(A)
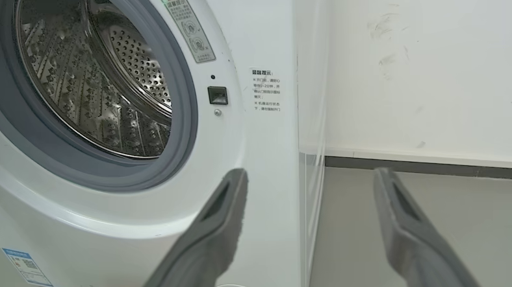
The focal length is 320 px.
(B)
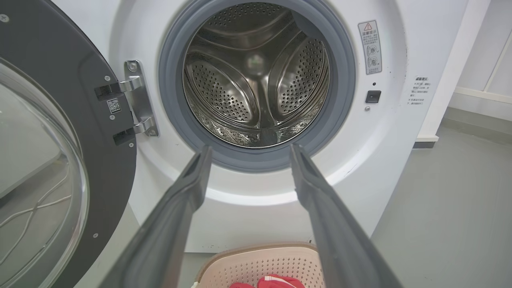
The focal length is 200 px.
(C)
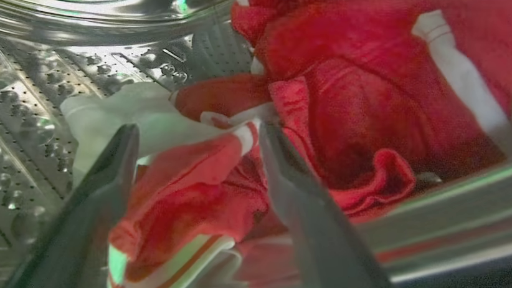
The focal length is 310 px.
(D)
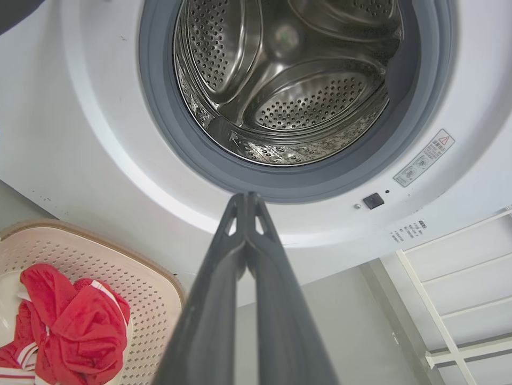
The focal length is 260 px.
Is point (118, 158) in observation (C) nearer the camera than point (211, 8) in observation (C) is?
Yes.

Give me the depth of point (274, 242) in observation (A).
Approximately 47.2 cm.

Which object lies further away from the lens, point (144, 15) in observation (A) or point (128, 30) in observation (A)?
I'd go with point (128, 30) in observation (A).

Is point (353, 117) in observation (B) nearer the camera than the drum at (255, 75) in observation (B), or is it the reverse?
Point (353, 117) in observation (B) sits closer.

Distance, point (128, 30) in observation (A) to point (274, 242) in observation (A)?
Roughly 63.1 cm.

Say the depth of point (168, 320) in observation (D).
About 43.9 cm.

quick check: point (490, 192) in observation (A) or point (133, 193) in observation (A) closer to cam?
Going with point (133, 193) in observation (A).

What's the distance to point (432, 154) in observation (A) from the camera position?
It's 94.7 cm away.

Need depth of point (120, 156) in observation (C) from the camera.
Estimated at 8.4 cm.

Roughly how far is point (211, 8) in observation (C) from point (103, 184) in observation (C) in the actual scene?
Looks like 30.8 cm.

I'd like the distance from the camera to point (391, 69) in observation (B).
It's roughly 31.5 cm from the lens.

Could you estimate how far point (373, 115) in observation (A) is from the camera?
It's about 94.6 cm away.

